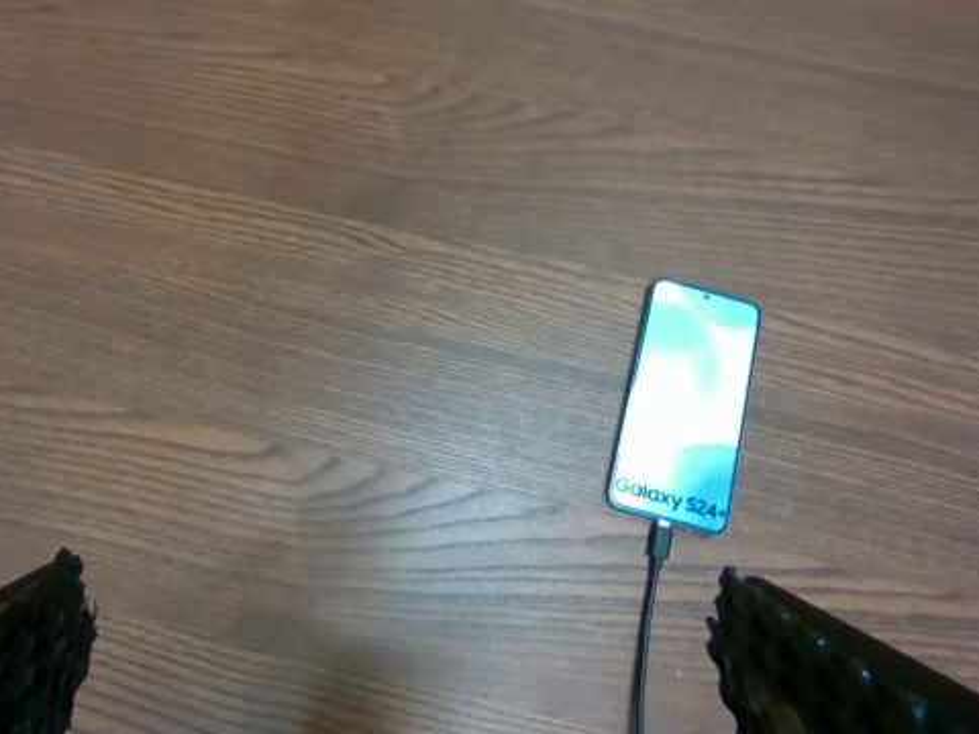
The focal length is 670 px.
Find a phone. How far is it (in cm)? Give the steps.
Position in the image: (694, 363)
Opposite edges: (665, 518), (711, 292)
Size in pixels = √((711 − 665)² + (518 − 292)²) = 231 px
Actual size ≈ 15.5 cm
Depth = focal length × actual size / size in pixels = 670 × 15.5 / 231 = 45.0 cm
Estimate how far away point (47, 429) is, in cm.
41.7
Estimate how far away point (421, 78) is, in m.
0.492
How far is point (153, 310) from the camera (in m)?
0.439
